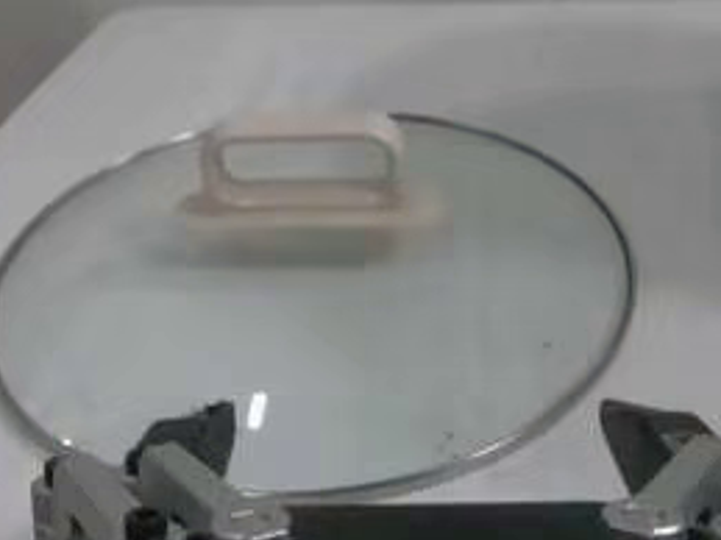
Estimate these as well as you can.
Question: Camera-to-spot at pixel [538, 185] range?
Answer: Around 460 mm

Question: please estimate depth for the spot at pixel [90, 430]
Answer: Around 337 mm

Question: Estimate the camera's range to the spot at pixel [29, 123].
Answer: Around 563 mm

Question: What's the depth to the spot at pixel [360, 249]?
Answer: Around 421 mm

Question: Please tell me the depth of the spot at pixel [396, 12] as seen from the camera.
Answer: Around 689 mm

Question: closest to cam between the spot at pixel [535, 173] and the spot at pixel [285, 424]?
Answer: The spot at pixel [285, 424]

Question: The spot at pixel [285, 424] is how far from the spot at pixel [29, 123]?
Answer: Around 324 mm

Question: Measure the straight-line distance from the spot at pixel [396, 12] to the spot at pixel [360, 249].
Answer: Around 328 mm

